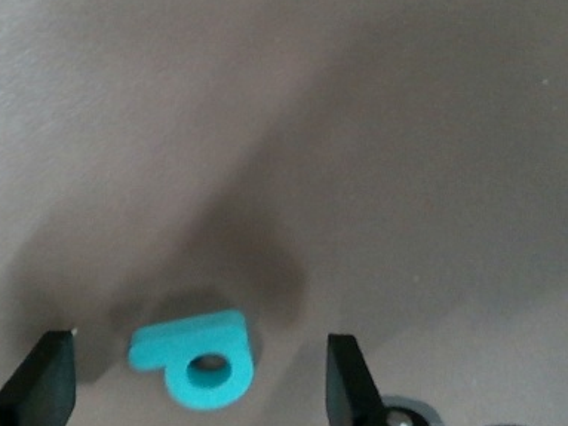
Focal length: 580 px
1. State the distance between the gripper fingertips and the teal letter located at (195, 359). (in inches)
0.3 inches
